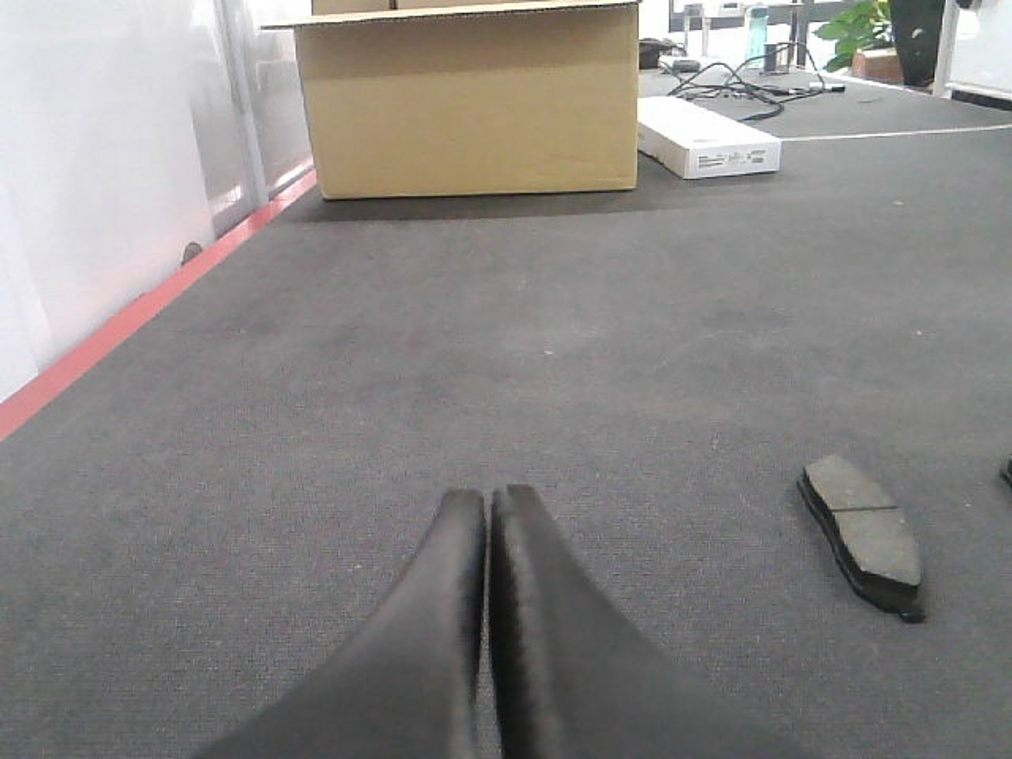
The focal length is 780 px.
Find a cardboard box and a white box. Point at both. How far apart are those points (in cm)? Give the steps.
Cardboard box: pixel (508, 95), depth ≈ 106.3 cm
White box: pixel (701, 143), depth ≈ 114.6 cm
Offset across the image ≈ 28.8 cm
Depth offset = 114.6 - 106.3 = 8.3 cm
Straight-line distance = √(offset across the image² + depth offset²) = √(28.8² + 8.3²) = 30.0 cm
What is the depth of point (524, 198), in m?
1.10
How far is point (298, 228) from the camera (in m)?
1.01
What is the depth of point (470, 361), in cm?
60.2
